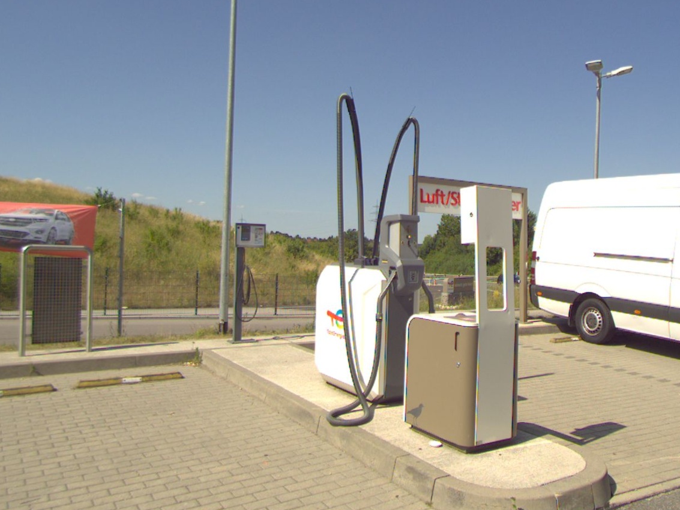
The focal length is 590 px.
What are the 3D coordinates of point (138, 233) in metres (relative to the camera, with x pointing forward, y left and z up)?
(36.42, 12.06, 1.29)

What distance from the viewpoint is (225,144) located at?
27.2ft

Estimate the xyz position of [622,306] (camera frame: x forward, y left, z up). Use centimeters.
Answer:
(859, -422, -74)

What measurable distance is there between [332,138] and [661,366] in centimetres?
544

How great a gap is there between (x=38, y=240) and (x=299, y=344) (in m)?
3.75

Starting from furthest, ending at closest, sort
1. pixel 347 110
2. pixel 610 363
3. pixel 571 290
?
1. pixel 571 290
2. pixel 610 363
3. pixel 347 110

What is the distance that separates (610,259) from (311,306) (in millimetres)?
5616

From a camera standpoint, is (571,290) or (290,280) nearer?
(571,290)

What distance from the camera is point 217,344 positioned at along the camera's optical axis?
715 cm

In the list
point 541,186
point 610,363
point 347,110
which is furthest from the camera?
point 541,186

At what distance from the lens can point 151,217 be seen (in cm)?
4130

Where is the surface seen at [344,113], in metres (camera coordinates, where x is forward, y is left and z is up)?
(5.07, -0.05, 1.17)

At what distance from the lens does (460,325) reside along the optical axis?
147 inches

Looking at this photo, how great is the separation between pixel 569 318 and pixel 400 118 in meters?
5.95

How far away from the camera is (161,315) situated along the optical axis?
56.1ft

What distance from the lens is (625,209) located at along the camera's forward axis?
8.72 m

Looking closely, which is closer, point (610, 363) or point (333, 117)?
point (333, 117)

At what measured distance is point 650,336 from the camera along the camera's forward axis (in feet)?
31.3

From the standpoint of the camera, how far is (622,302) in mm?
8628

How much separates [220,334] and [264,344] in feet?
3.14

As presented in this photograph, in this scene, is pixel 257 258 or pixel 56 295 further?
pixel 257 258

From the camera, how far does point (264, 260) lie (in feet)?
129

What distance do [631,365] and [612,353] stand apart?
0.80 m
